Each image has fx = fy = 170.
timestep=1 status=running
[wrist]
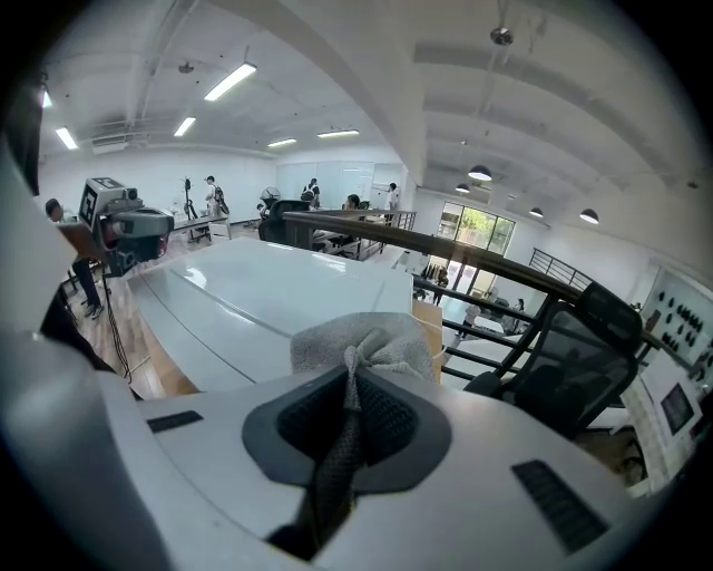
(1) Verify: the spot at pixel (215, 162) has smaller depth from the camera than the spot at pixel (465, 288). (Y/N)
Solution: Y
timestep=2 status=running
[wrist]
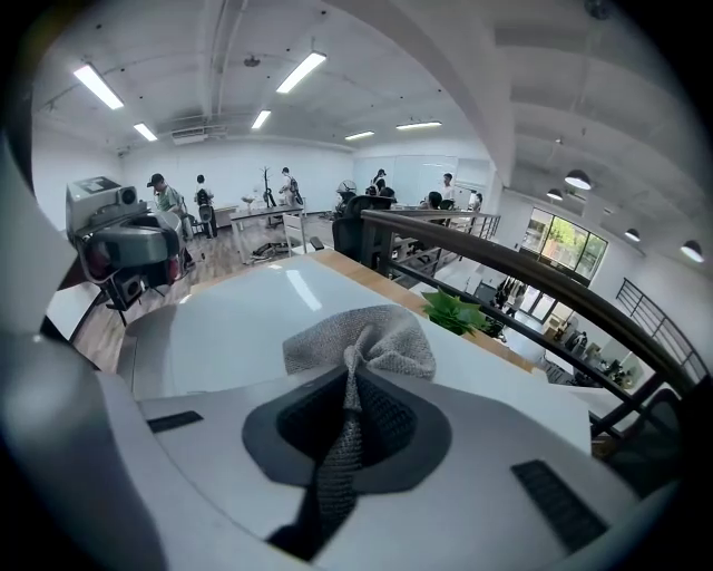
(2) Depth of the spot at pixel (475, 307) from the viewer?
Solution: Estimated at 0.41 m.
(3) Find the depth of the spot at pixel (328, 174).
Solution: Maybe 5.54 m.
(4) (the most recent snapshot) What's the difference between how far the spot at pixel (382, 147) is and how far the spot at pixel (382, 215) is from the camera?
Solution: It's 3.93 m deeper.
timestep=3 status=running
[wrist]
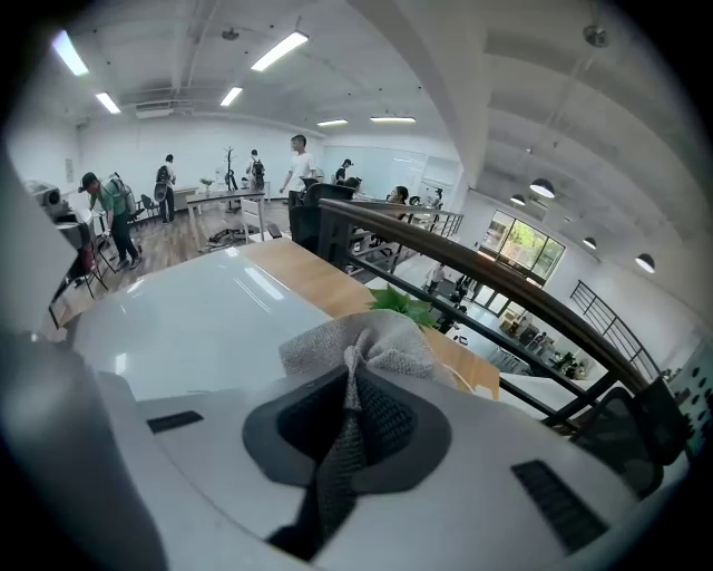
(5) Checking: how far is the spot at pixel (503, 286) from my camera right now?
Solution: The spot at pixel (503, 286) sits about 0.51 m away.
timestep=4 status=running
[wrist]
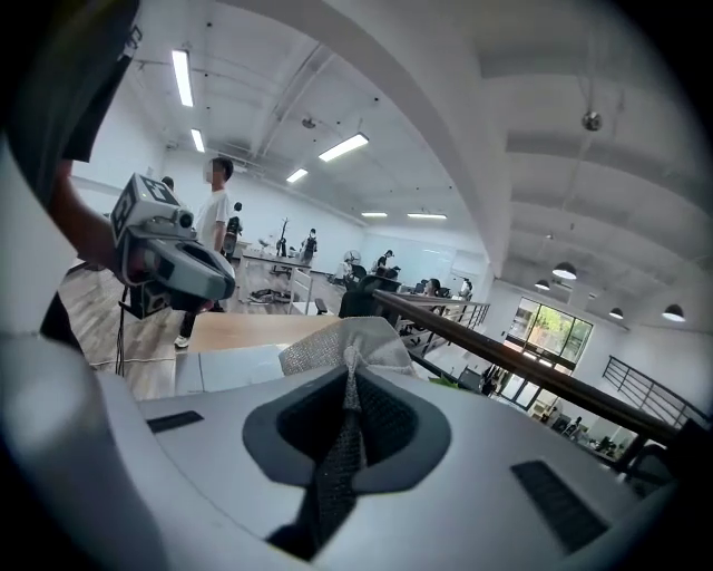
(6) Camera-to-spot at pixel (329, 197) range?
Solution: 5.77 m, roughly.
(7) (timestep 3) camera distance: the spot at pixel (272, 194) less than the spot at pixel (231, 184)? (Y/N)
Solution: N
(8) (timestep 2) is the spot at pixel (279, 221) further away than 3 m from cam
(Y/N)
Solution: Y
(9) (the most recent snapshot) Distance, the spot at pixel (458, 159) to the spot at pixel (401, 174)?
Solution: Somewhere around 3.46 m.
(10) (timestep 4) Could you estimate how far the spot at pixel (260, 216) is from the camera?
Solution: 4.86 m.
